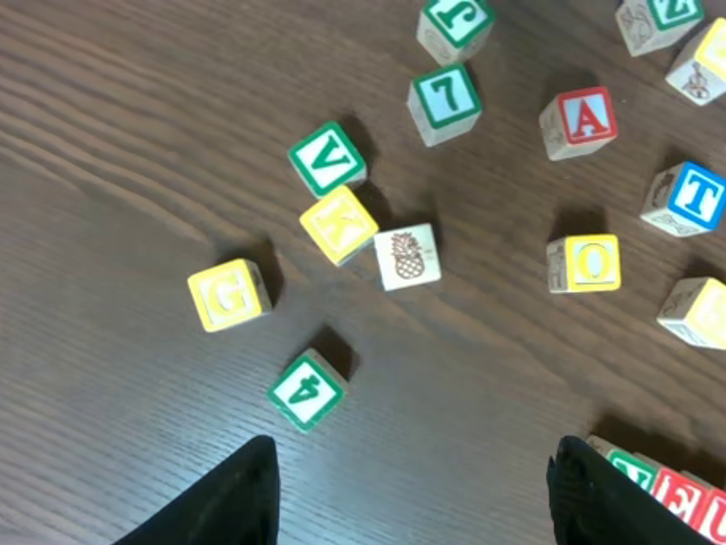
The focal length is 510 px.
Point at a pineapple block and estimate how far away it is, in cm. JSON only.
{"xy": [407, 258], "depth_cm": 26.6}
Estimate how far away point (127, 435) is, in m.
0.282
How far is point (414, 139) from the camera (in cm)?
29.9
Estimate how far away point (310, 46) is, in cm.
29.6
